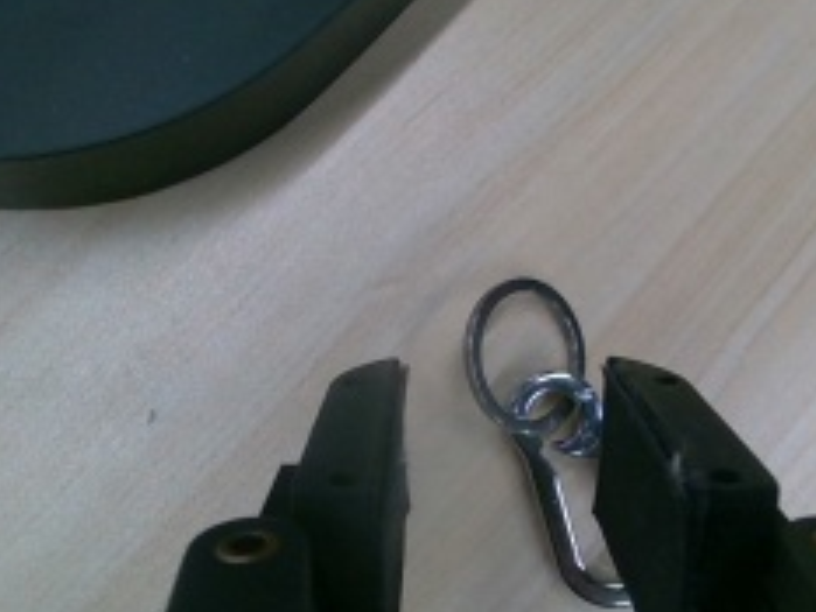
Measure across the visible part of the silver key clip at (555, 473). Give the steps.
True size ≈ 6.5 cm
Edges: (505, 281), (589, 599)
Apparent size = sqrt((589 - 505)^2 + (599 - 281)^2) = 329 px
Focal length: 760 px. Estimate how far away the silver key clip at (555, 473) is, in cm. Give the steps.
Depth = focal length * true size / apparent size = 760 * 6.5 / 329 = 15.0 cm
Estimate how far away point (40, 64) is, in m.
0.142
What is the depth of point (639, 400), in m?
0.094
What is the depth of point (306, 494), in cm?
7.5
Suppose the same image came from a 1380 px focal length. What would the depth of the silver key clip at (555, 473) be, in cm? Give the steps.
Depth = focal length * true size / apparent size = 1380 * 6.5 / 329 = 27.3 cm
